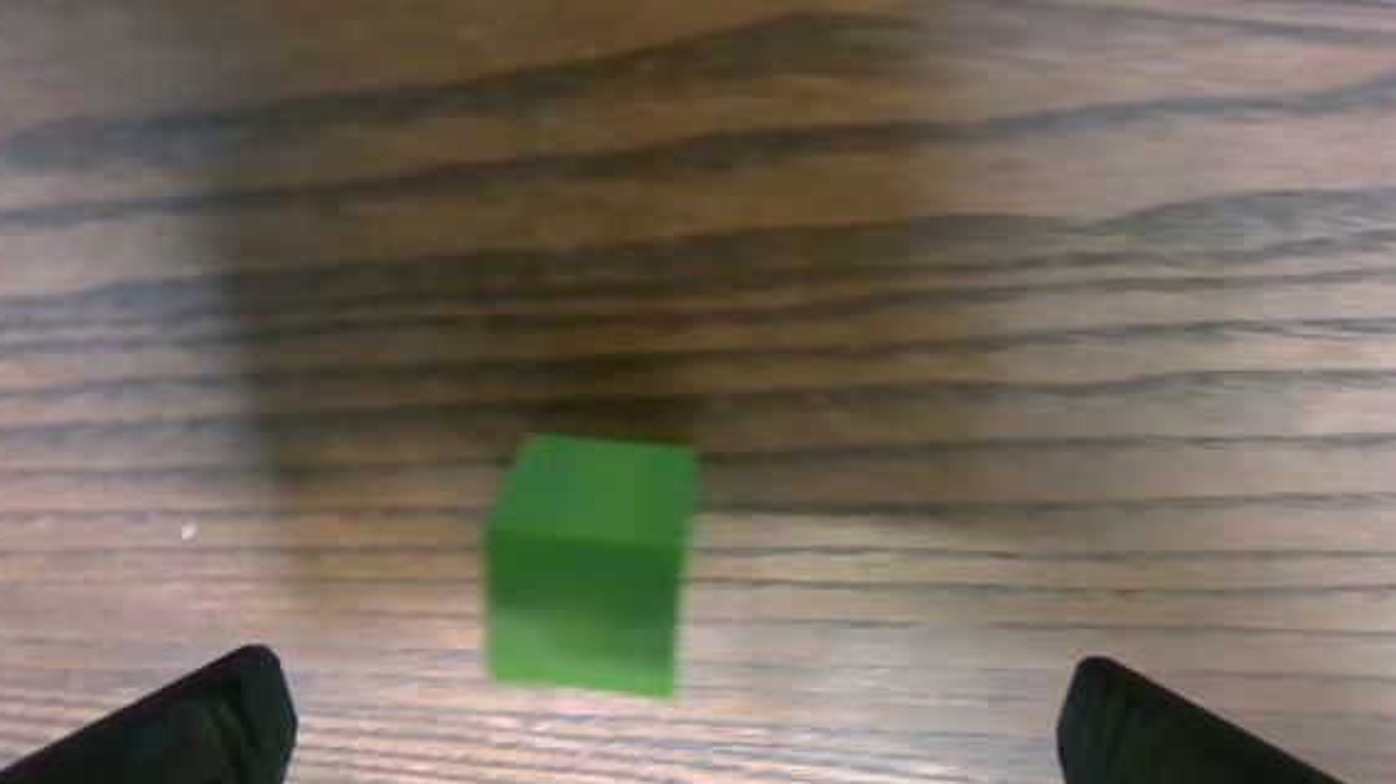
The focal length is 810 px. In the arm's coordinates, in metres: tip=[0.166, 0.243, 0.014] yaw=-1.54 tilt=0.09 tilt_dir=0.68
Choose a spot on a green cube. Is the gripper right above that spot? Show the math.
Green cube: at (588, 519)
Spot straight below the gripper: (674, 674)
Offset right in the image ≈ -0.011 m
Offset up in the image ≈ 0.019 m
Image right, in the arm's axes = (cos(yaw), sin(yaw)) = (cos(-1.54), sin(-1.54)) = (0.031, -1.000)
Image up, in the arm's axes = (-sin(yaw), cos(yaw)) = (1.000, 0.031)
Move = offset right · image right + offset up · image up = -0.011 · (0.031, -1.000) + 0.019 · (1.000, 0.031) = (0.019, 0.012) m
New position = tip + move = (0.166, 0.243) + (0.019, 0.012) = (0.185, 0.255) m
Length of the move = √(0.019² + 0.012²) = 0.022 m
Lined up (within 0.02 m)? 0.022 ≥ 0.02, so no
